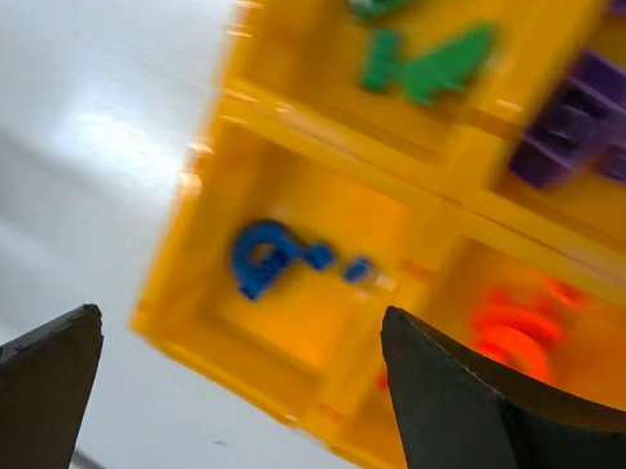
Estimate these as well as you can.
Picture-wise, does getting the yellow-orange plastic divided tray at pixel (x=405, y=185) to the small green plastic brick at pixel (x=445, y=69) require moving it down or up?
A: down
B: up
B
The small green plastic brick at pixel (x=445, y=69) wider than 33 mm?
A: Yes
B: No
B
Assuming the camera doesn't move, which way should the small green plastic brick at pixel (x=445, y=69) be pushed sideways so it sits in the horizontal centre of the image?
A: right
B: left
B
